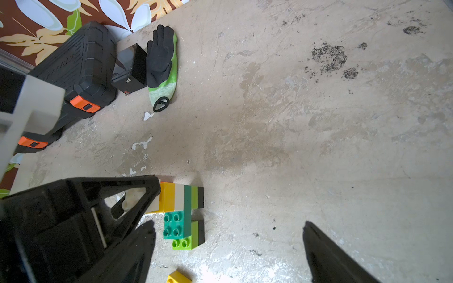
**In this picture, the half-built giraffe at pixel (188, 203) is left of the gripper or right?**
left

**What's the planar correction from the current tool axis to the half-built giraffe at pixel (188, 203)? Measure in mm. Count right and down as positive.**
[-54, 88]

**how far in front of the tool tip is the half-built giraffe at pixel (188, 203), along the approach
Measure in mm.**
103

